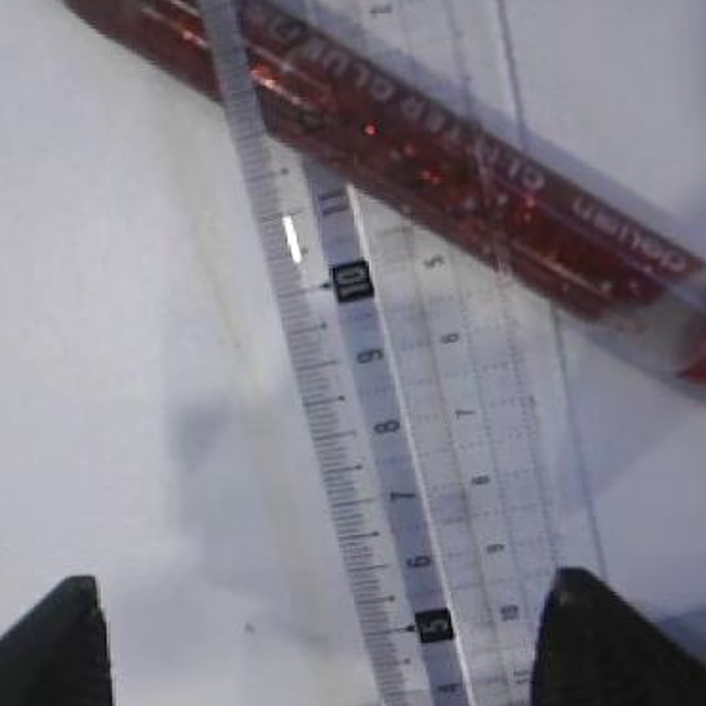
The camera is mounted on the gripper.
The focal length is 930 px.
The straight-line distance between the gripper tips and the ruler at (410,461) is 2.2 centimeters.
